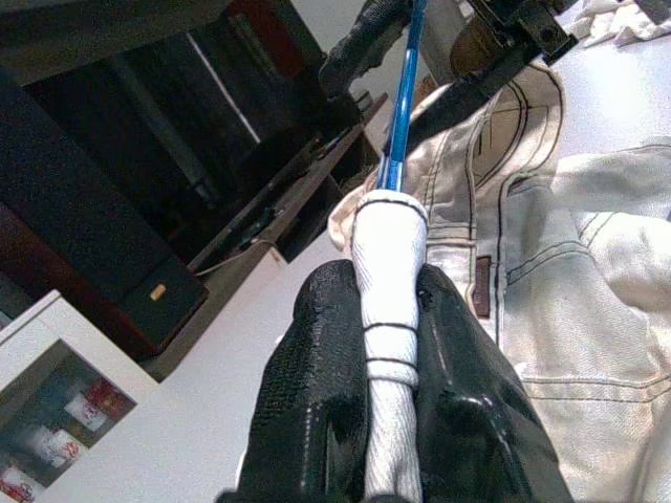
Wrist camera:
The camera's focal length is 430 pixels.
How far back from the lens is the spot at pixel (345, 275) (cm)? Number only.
8.1
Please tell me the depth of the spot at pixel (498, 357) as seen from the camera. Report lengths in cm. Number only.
6.5
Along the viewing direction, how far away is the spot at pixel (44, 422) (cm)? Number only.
86.2
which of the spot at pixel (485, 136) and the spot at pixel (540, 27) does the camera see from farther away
spot at pixel (485, 136)
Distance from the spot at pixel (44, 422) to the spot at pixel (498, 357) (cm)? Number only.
106.5
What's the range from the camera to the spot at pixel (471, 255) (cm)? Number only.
25.3
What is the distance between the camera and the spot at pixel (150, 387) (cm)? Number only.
97.0
